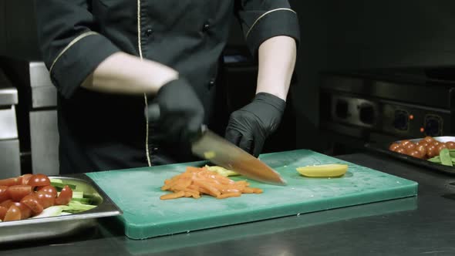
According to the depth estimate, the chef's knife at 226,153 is 6.2 feet from the camera.
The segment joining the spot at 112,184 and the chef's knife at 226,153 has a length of 0.7 feet.
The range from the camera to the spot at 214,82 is 7.2 feet.
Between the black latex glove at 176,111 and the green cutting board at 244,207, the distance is 0.8 feet.
